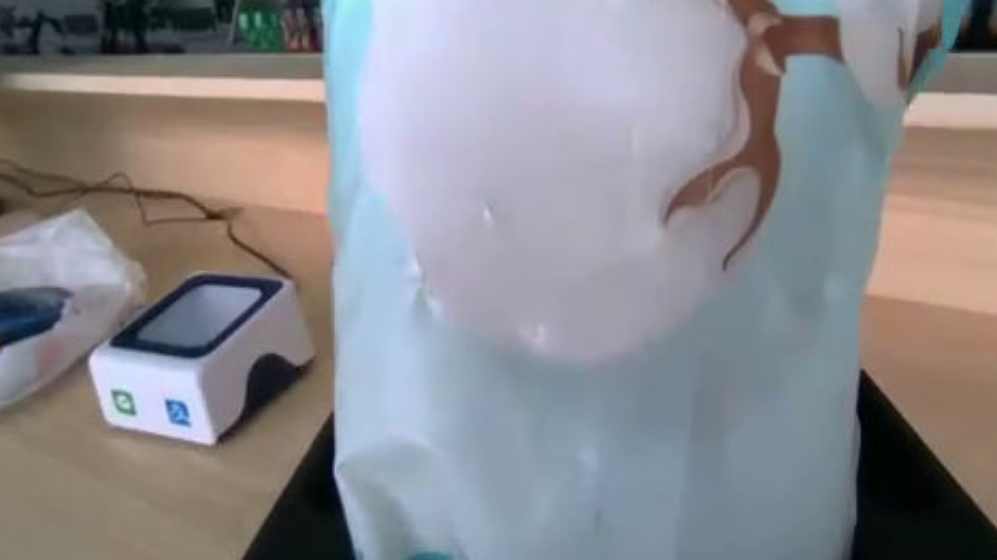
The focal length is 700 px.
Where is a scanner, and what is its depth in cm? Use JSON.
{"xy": [201, 356], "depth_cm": 40.8}
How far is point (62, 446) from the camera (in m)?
0.440
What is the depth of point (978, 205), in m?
0.453
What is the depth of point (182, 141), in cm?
87.1
